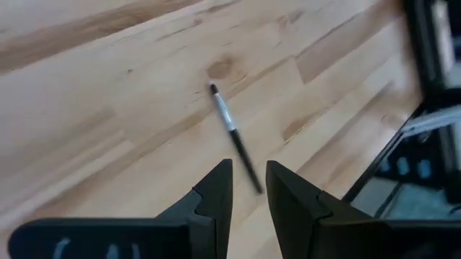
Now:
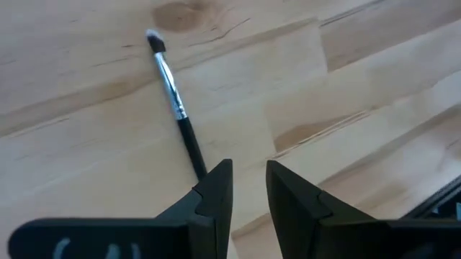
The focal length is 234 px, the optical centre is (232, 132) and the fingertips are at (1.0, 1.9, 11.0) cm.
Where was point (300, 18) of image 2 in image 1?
[284, 56]
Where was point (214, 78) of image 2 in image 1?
[245, 101]
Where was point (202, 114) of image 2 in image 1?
[241, 123]
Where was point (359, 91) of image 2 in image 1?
[324, 93]
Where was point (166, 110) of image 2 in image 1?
[222, 126]
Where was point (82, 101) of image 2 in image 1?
[178, 129]
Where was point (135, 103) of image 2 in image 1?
[206, 125]
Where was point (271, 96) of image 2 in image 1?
[276, 106]
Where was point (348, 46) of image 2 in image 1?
[313, 67]
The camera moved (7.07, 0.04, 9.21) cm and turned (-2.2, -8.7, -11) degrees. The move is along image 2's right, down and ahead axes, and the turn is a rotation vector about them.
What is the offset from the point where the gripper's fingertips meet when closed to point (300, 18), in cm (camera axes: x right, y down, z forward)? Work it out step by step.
Match in image 1: (284, 56)
Lens distortion: small
Without the rotation = (284, 56) rotated by (2.2, 8.7, 11) degrees = (339, 57)
Parallax in x = 339 − 300 = 39 px
Pixels from centre = 339 − 232 = 107 px
Depth = (focal length × move right − pixels from centre × move ahead) ÷ parallax = (234 × 7.07 − 107 × 9.21) ÷ 39 = (1654.38 − 985.47) ÷ 39 = 668.91 ÷ 39 = 17.2 cm
Right of the camera = (x − centre x) × depth ÷ focal length = (300 − 232) × 17.2 ÷ 234 = 5.0 cm
Down from the camera = (y − centre y) × depth ÷ focal length = (18 − 132) × 17.2 ÷ 234 = -8.4 cm
Offset = (right, down, depth) − fingertips = (5.0, -8.4, 17.2) − (1.0, 1.9, 11.0) = (4.0, -10.3, 6.2) cm
Between the fingers? no
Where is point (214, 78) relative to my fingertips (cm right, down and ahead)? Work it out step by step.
Match in image 1: (245, 101)
Lens distortion: small
Without the rotation = (245, 101) rotated by (2.2, 8.7, 11) degrees = (288, 98)
Parallax in x = 288 − 214 = 74 px
Pixels from centre = 288 − 232 = 56 px
Depth = (focal length × move right − pixels from centre × move ahead) ÷ parallax = (234 × 7.07 − 56 × 9.21) ÷ 74 = (1654.38 − 515.76) ÷ 74 = 1138.62 ÷ 74 = 15.4 cm
Right of the camera = (x − centre x) × depth ÷ focal length = (214 − 232) × 15.4 ÷ 234 = -1.2 cm
Down from the camera = (y − centre y) × depth ÷ focal length = (78 − 132) × 15.4 ÷ 234 = -3.6 cm
Offset = (right, down, depth) − fingertips = (-1.2, -3.6, 15.4) − (1.0, 1.9, 11.0) = (-2.2, -5.5, 4.4) cm
Between the fingers? no
